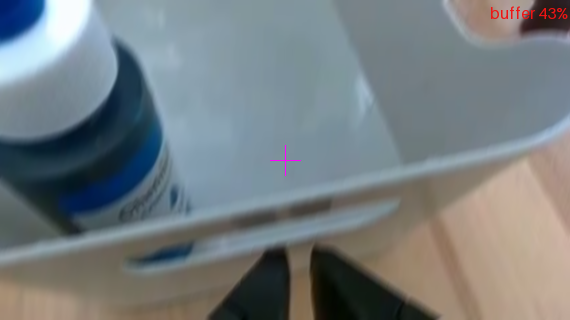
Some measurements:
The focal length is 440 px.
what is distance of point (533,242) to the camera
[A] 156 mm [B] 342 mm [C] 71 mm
A
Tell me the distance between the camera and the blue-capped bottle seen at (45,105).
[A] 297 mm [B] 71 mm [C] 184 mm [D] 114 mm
B
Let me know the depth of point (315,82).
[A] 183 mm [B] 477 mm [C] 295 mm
A
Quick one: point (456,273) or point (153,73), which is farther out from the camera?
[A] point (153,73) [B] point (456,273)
A
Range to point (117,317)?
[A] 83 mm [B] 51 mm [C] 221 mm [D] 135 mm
D
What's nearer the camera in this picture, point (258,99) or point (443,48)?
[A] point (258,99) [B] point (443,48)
B
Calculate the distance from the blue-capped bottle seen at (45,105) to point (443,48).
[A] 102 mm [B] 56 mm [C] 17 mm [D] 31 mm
A
